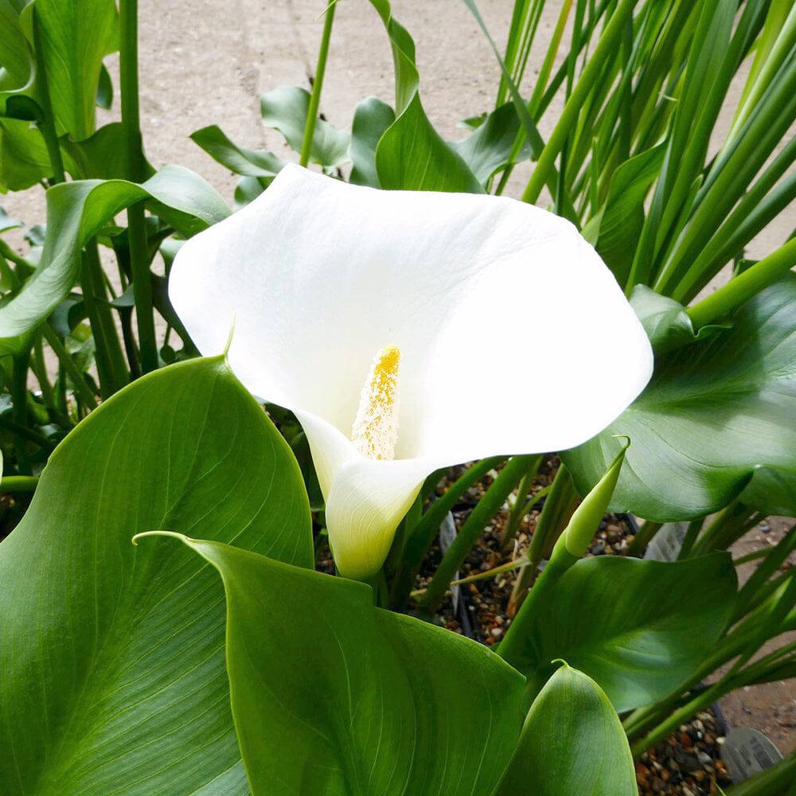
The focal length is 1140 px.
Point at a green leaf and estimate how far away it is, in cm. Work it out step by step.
Pixel: (630, 622)
Endpoints: (506, 656), (733, 598)
Apparent span = √((733 − 506)² + (656 − 598)²) = 234 px
True span ≈ 7.9 cm
Distance = focal length × true span / apparent span = 1140 × 7.9 / 234 = 38.5 cm
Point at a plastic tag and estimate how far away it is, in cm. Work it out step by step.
Pixel: (748, 753)
Endpoints: (721, 755), (778, 750)
Apparent span = √((778 − 721)² + (755 − 750)²) = 57 px
True span ≈ 2.4 cm
Distance = focal length × true span / apparent span = 1140 × 2.4 / 57 = 48.0 cm
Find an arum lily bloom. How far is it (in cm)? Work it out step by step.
Pixel: (408, 337)
Endpoints: (169, 293), (647, 376)
Apparent span = √((647 − 169)² + (376 − 293)²) = 485 px
True span ≈ 13.2 cm
Distance = focal length × true span / apparent span = 1140 × 13.2 / 485 = 31.0 cm
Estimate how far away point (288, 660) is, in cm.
25.9
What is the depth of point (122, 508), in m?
0.28
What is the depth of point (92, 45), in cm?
42.2
